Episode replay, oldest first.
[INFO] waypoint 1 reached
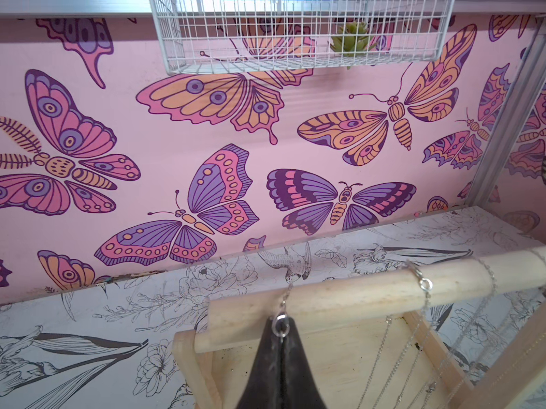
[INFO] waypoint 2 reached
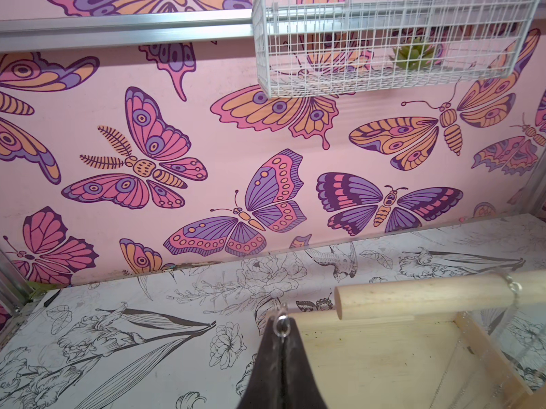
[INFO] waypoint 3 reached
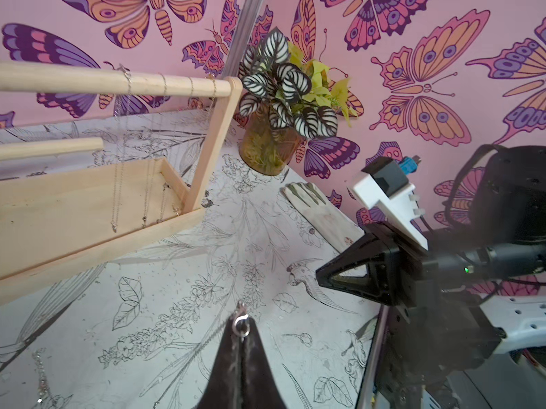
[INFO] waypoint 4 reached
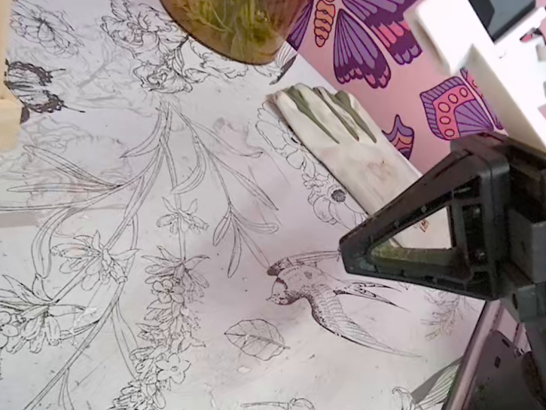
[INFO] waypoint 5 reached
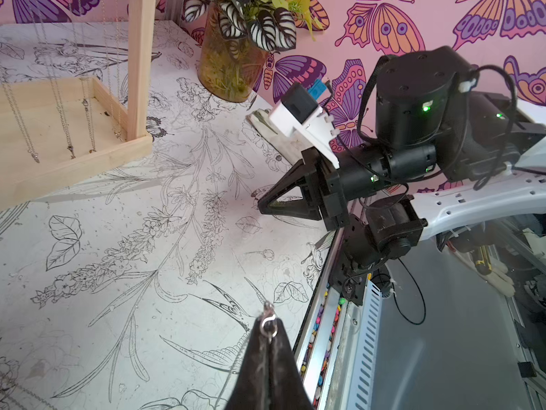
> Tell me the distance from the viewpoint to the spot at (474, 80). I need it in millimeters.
185
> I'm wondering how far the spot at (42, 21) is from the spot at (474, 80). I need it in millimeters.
742
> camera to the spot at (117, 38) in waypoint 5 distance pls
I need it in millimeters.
518
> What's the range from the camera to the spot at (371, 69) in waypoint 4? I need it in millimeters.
708
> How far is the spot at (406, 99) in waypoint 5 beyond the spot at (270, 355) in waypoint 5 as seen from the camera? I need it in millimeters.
116
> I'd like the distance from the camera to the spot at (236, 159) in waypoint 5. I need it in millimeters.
488
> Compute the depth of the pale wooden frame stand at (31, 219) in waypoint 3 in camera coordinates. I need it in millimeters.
286
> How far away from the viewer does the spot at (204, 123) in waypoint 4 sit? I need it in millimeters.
522
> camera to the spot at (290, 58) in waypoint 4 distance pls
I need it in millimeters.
689
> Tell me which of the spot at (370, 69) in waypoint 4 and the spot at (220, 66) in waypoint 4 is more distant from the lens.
spot at (370, 69) in waypoint 4
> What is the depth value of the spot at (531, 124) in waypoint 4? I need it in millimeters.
215
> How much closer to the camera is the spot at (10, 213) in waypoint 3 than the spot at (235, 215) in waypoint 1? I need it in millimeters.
198
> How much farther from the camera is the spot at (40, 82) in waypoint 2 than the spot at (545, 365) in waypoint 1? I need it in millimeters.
184
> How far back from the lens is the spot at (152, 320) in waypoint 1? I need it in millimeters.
370
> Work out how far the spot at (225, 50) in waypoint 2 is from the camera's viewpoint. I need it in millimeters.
354
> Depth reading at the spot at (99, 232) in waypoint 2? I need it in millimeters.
466
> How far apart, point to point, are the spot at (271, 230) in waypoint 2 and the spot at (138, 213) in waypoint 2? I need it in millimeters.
269
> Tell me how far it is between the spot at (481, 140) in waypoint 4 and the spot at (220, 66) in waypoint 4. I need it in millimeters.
389
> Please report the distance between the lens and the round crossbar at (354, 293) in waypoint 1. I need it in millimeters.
101
